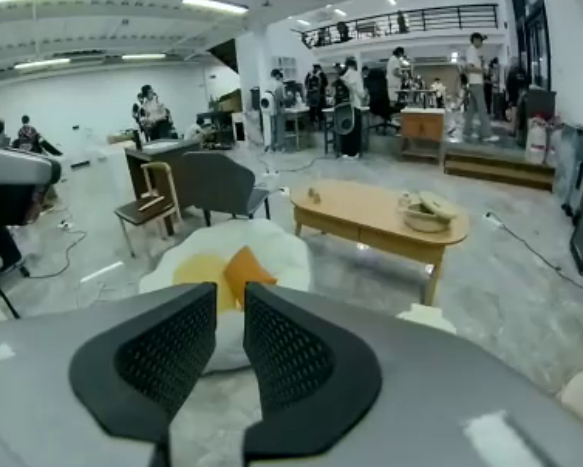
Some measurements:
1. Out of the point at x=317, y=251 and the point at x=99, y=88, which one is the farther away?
That's the point at x=99, y=88.
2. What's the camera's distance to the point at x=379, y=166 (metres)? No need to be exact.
Somewhere near 3.3 metres.
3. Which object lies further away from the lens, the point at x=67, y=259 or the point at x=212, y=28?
The point at x=212, y=28 lies farther out.
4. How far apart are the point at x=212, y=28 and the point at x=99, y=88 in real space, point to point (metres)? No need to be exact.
Best guess: 2.9 metres.
